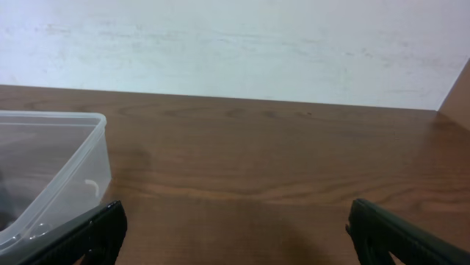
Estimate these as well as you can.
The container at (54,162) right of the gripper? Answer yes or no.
no

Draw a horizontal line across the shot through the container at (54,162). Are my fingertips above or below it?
below

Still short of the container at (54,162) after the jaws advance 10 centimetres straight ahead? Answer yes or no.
yes

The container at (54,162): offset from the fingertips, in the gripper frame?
26.5 centimetres to the left / 11.5 centimetres down / 22.5 centimetres forward

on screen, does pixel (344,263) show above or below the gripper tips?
below

